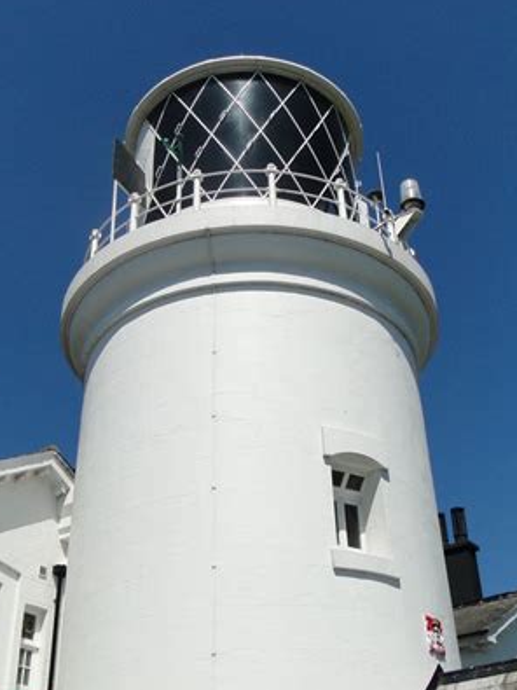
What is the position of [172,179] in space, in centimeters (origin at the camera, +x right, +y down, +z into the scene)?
(-141, -270, 1435)

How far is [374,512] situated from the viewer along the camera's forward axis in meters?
11.3

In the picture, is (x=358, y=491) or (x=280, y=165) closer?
(x=358, y=491)

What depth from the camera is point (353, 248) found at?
488 inches

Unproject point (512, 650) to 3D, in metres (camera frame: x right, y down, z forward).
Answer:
(5.08, 6.11, 18.10)

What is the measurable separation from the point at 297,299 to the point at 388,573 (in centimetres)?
375

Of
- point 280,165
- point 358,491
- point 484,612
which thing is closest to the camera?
point 358,491

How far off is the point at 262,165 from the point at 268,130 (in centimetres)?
69

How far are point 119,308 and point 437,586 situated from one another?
5.79 metres

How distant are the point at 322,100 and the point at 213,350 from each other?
5705 millimetres

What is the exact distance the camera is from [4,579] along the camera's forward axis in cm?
1177

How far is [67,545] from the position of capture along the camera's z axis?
12.8 meters

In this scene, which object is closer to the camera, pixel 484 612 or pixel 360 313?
pixel 360 313

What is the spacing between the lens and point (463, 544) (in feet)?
68.8

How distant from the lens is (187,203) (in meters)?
13.8

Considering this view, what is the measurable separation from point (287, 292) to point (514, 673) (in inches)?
212

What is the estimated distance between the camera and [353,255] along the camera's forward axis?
40.8 ft

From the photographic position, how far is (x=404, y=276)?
1298cm

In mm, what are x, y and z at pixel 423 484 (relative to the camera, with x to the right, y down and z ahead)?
(2240, 1895, 12219)

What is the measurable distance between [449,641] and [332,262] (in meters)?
5.18

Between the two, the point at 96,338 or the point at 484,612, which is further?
the point at 484,612

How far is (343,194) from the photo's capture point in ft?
44.2

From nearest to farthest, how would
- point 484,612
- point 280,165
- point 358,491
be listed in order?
point 358,491 < point 280,165 < point 484,612
